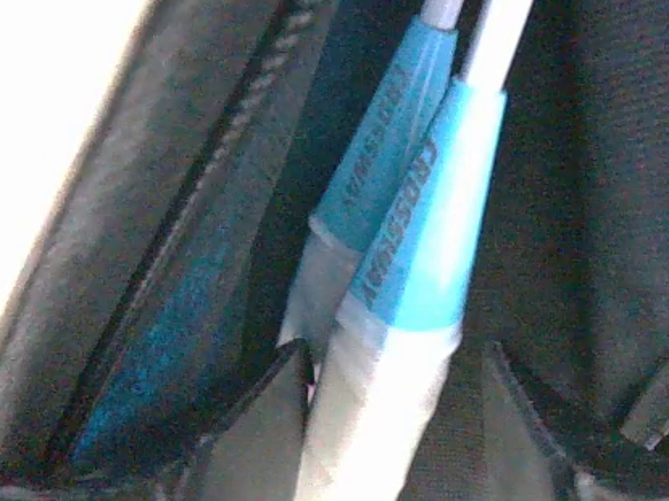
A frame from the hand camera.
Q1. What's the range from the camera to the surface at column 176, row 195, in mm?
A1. Roughly 87 millimeters.

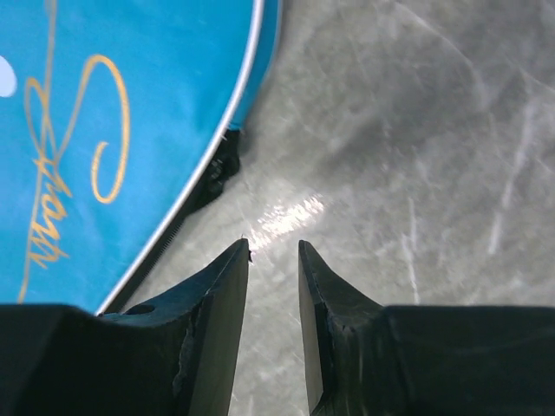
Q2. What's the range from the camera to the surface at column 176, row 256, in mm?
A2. Roughly 222 millimeters.

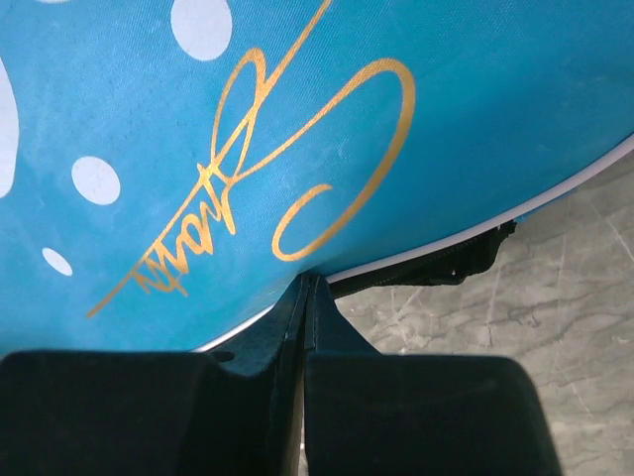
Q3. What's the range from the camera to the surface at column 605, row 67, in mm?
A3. Roughly 90 millimeters.

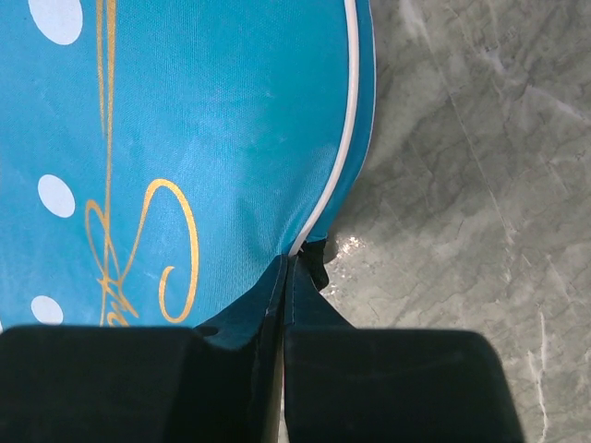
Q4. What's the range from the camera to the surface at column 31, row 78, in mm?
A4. Roughly 135 millimeters.

